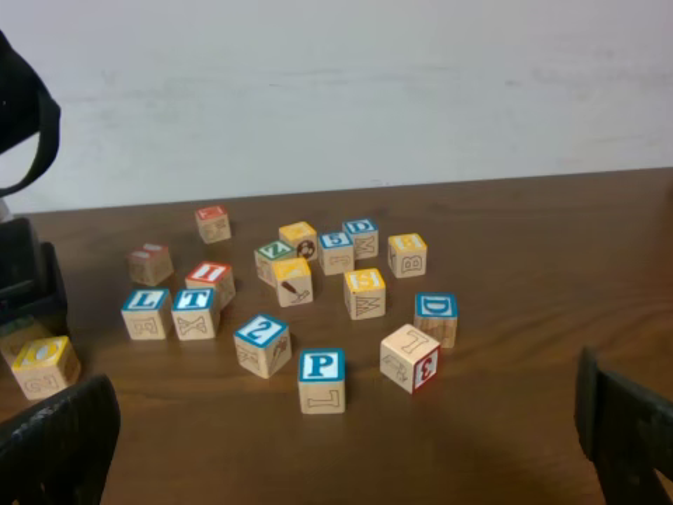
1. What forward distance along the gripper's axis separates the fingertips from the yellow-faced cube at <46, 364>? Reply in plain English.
Only counting the approach direction, the yellow-faced cube at <46, 364> is forward of the fingertip plane by 6.9 inches.
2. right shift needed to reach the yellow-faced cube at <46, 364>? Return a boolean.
False
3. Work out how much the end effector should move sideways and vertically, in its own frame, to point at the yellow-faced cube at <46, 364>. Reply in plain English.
The alignment correction needed for the yellow-faced cube at <46, 364> in gripper coordinates is 8.1 inches left and 5.0 inches down.
